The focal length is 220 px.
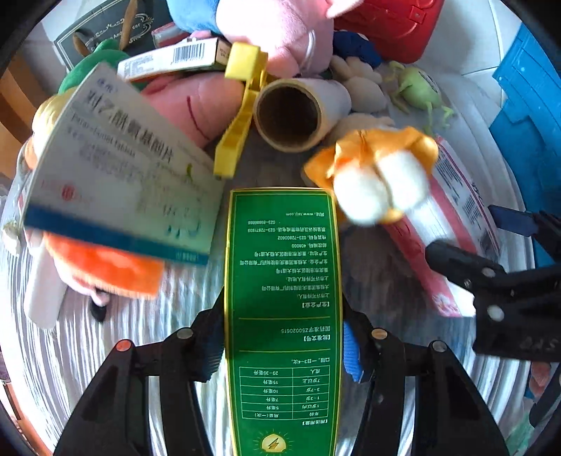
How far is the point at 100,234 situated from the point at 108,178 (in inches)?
0.86

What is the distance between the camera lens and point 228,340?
0.083 metres

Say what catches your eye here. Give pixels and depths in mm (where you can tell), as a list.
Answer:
- long green medicine box [283, 280]: 88 mm
- cardboard roll [290, 112]: 137 mm
- white-and-blue tablet box [116, 181]: 66 mm
- yellow clip [238, 116]

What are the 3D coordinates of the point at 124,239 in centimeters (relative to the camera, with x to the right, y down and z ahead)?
(-6.6, 0.1, 7.5)

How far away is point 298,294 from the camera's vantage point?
0.087 meters

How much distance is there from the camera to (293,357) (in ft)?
0.260

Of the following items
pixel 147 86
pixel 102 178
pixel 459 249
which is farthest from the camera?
pixel 147 86

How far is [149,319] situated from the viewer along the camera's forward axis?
0.131 metres

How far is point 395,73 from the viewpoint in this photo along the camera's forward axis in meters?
0.186

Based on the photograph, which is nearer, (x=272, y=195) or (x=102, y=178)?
(x=102, y=178)

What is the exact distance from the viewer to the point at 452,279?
0.084 metres

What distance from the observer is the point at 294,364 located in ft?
0.257

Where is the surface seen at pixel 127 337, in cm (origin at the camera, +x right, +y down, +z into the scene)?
(-12.0, 7.9, 12.4)

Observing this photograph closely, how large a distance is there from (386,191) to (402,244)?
0.065 metres

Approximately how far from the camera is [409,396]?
0.118 metres

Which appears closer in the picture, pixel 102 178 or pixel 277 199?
pixel 102 178

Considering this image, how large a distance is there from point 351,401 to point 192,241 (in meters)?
0.160
